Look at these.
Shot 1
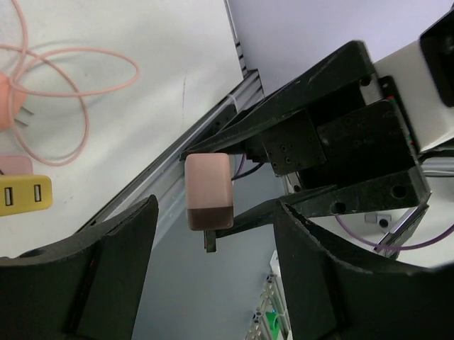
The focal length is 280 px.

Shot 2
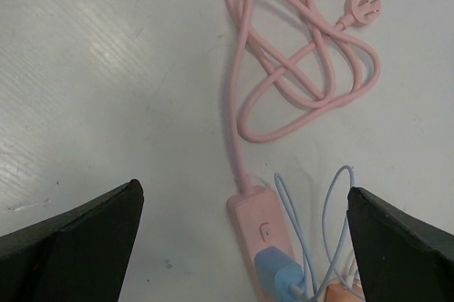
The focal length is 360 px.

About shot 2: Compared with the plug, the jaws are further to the left in the image.
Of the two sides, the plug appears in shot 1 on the left.
